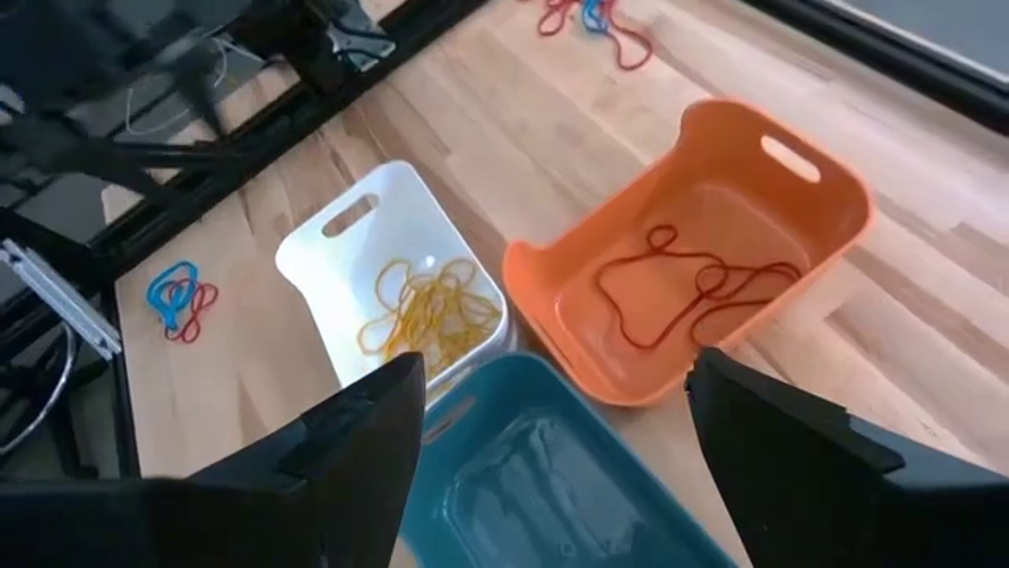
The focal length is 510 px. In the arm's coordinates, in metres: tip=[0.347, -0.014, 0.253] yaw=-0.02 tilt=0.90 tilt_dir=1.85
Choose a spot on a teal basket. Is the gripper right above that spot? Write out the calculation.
Teal basket: pixel (538, 496)
Where the gripper would land: (661, 482)
Gap right in the picture: about -0.090 m
Gap up in the picture: about 0.002 m
Picture right, in the arm's axes = (cos(yaw), sin(yaw)) = (cos(-0.02), sin(-0.02)) = (1.000, -0.020)
Picture up, in the arm's axes = (-sin(yaw), cos(yaw)) = (0.020, 1.000)
Move = gap right * picture right + gap up * picture up = -0.090 * (1.000, -0.020) + 0.002 * (0.020, 1.000) = (-0.090, 0.004) m
New position = tip + move = (0.347, -0.014) + (-0.090, 0.004) = (0.257, -0.010) m
Distance to move = sqrt((-0.090)^2 + 0.004^2) = 0.090 m
Lined up (within 0.02 m)? 0.090 >= 0.02, so no
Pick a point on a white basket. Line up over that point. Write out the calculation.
White basket: pixel (331, 265)
Where the gripper would land: (661, 482)
Gap right in the picture: about -0.270 m
Gap up in the picture: about 0.198 m
Picture right, in the arm's axes = (cos(yaw), sin(yaw)) = (cos(-0.02), sin(-0.02)) = (1.000, -0.020)
Picture up, in the arm's axes = (-sin(yaw), cos(yaw)) = (0.020, 1.000)
Move = gap right * picture right + gap up * picture up = -0.270 * (1.000, -0.020) + 0.198 * (0.020, 1.000) = (-0.266, 0.203) m
New position = tip + move = (0.347, -0.014) + (-0.266, 0.203) = (0.081, 0.189) m
Distance to move = sqrt((-0.266)^2 + 0.203^2) = 0.335 m
Lined up already (within 0.02 m)? 0.335 >= 0.02, so no
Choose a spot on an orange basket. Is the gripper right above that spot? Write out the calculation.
Orange basket: pixel (741, 215)
Where the gripper would land: (661, 482)
Gap right in the picture: about 0.077 m
Gap up in the picture: about 0.197 m
Picture right, in the arm's axes = (cos(yaw), sin(yaw)) = (cos(-0.02), sin(-0.02)) = (1.000, -0.020)
Picture up, in the arm's axes = (-sin(yaw), cos(yaw)) = (0.020, 1.000)
Move = gap right * picture right + gap up * picture up = 0.077 * (1.000, -0.020) + 0.197 * (0.020, 1.000) = (0.081, 0.195) m
New position = tip + move = (0.347, -0.014) + (0.081, 0.195) = (0.428, 0.181) m
Distance to move = sqrt(0.081^2 + 0.195^2) = 0.211 m
Lined up (within 0.02 m)? 0.211 >= 0.02, so no
